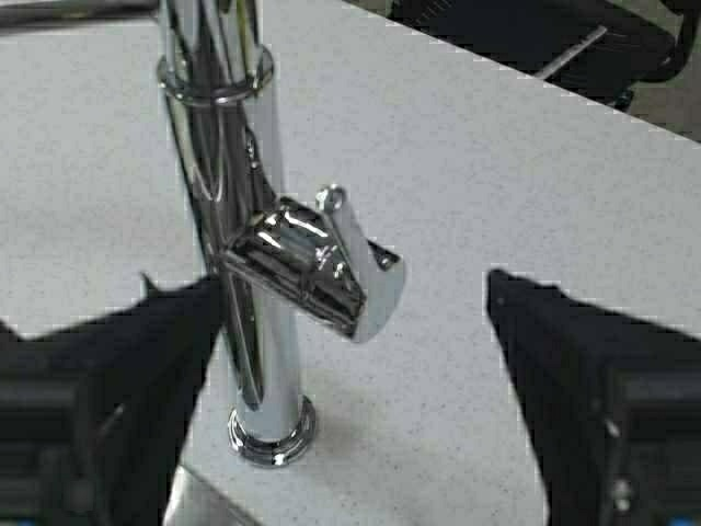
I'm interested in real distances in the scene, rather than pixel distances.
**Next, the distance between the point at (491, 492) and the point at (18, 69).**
From the point at (491, 492) to the point at (18, 69) it is 22.4 inches.

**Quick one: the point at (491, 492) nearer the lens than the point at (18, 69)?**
Yes.

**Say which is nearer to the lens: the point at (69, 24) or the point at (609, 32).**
Of the point at (69, 24) and the point at (609, 32), nearest the camera position is the point at (69, 24).

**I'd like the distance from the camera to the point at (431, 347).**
Relative to the camera, the point at (431, 347) sits at a depth of 18.8 inches.

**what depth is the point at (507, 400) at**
The point at (507, 400) sits 17.8 inches from the camera.

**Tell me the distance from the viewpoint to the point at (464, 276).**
From the viewpoint of this photo, the point at (464, 276) is 20.5 inches away.

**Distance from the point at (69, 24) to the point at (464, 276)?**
The distance from the point at (464, 276) to the point at (69, 24) is 13.7 inches.

